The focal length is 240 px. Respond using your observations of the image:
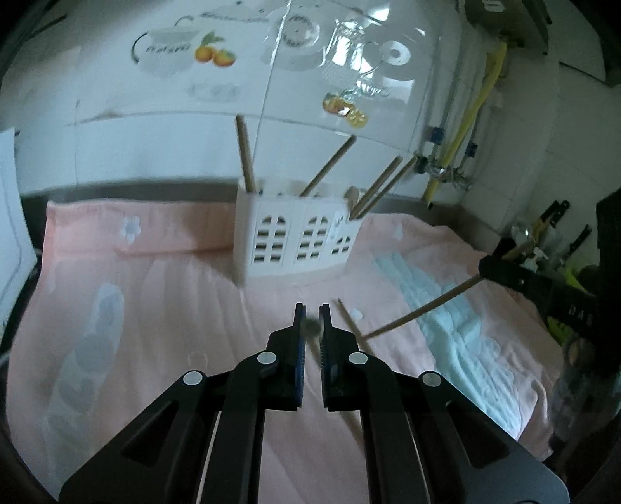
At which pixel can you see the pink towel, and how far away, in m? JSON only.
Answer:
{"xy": [155, 309], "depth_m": 0.251}

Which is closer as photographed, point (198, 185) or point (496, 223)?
point (198, 185)

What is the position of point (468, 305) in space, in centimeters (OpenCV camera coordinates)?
(32.9, 11.6, 41.9)

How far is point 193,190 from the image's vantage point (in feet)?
1.109

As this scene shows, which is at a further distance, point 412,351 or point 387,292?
point 387,292

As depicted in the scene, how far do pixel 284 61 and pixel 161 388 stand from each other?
46.5cm

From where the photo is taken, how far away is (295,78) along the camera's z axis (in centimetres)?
31.4

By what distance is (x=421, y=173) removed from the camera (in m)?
0.522

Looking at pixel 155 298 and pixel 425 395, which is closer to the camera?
pixel 425 395

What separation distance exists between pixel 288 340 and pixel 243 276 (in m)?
0.247

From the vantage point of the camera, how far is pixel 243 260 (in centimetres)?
31.0

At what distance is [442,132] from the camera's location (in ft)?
1.423

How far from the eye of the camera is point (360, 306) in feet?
1.178

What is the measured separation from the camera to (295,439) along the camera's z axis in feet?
0.566

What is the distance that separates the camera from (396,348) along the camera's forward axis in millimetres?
298

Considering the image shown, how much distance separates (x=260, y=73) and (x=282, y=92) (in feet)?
0.166

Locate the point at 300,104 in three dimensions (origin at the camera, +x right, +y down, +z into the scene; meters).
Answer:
(-0.021, -0.244, 0.344)

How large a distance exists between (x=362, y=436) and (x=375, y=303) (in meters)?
0.219
